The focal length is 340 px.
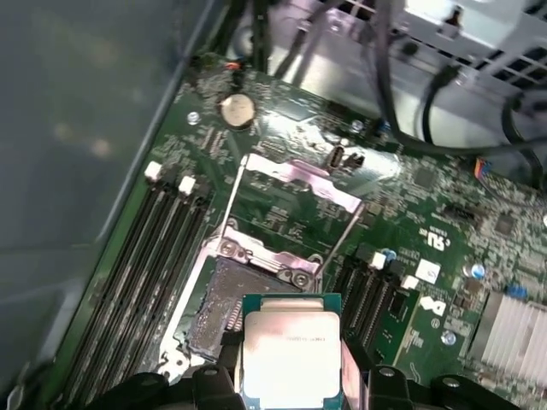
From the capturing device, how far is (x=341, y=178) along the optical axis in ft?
0.69

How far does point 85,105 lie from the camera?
0.438 ft

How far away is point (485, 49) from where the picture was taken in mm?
134

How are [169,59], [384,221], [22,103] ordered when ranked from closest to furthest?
[22,103], [169,59], [384,221]

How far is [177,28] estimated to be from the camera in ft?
0.58

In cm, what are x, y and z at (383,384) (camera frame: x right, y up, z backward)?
(3.4, -5.3, -10.1)

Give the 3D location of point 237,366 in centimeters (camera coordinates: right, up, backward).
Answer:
(-1.3, -5.9, -12.6)

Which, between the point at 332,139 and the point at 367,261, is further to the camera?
the point at 332,139

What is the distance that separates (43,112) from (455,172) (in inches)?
8.55

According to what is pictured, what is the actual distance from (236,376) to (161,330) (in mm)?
91

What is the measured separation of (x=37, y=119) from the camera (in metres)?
0.11

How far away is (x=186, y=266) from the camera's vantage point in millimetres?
200

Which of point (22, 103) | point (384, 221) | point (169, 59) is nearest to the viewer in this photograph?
point (22, 103)

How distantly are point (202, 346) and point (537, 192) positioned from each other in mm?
228

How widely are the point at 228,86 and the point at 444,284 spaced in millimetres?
181

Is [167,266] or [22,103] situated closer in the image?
[22,103]

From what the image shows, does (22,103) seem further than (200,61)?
No

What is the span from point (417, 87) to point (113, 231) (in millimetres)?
218

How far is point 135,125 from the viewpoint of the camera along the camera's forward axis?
0.594 feet

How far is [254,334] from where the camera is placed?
149 millimetres

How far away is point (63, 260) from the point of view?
6.50 inches

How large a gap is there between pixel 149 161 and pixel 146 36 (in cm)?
7.3

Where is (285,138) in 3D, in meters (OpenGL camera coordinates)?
(0.009, 0.043, -0.210)
